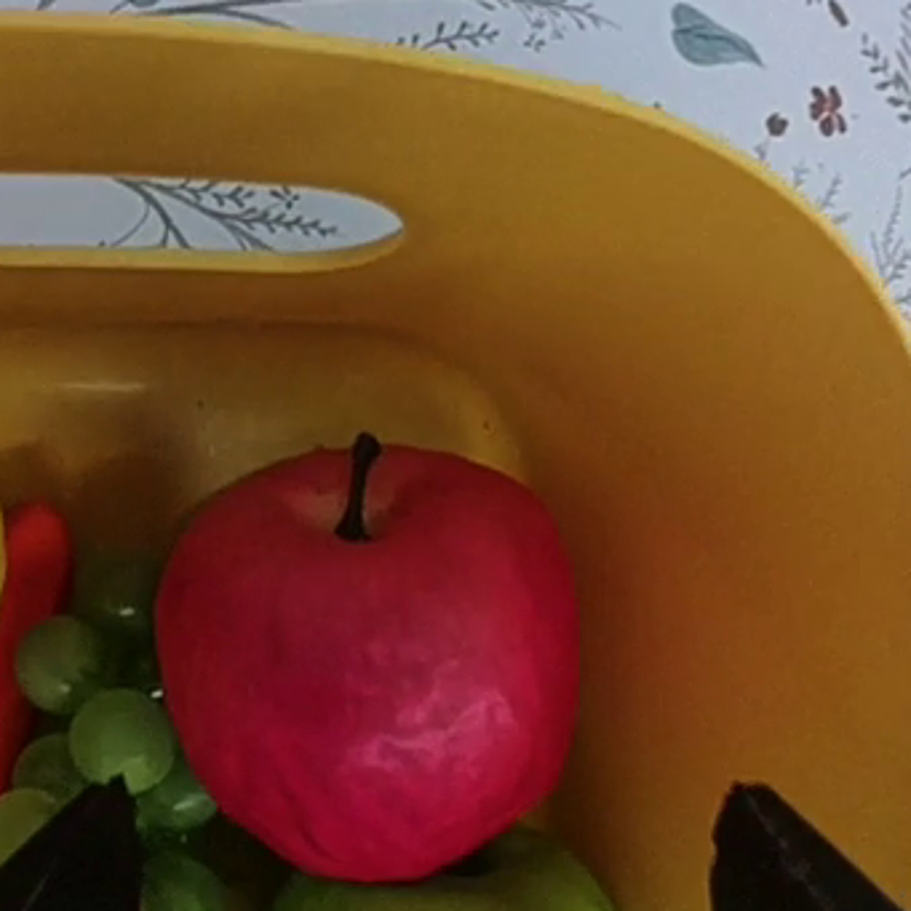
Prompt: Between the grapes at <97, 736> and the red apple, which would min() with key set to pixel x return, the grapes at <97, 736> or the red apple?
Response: The grapes.

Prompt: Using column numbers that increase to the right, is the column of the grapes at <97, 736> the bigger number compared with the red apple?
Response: No.

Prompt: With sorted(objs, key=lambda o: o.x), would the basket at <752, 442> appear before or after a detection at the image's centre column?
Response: After.

